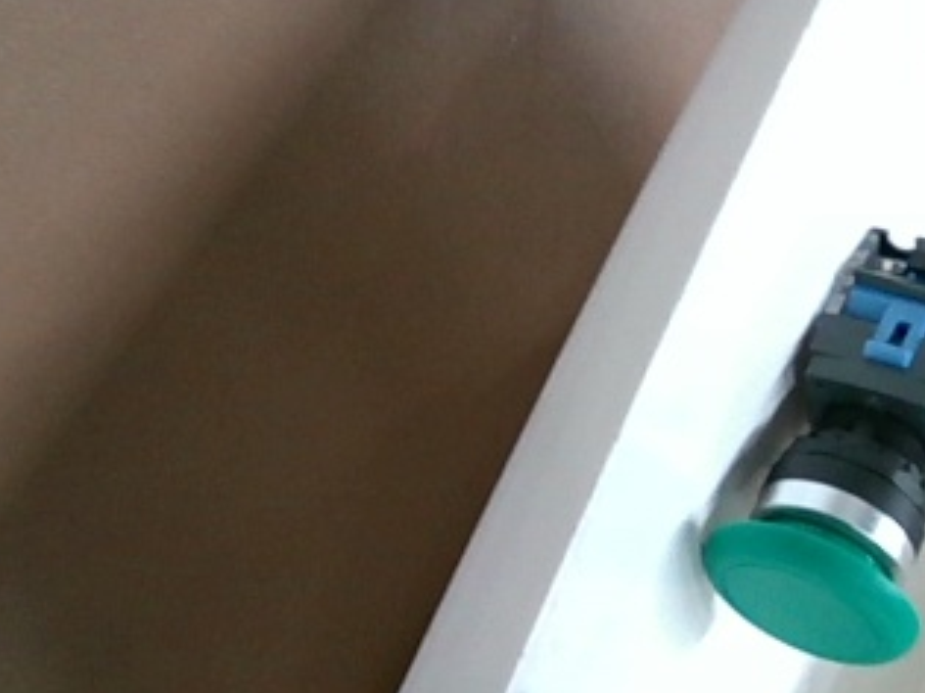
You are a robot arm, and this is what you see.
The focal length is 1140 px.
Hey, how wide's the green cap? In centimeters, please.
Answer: around 3.9 centimeters
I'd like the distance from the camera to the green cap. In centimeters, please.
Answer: around 19.8 centimeters
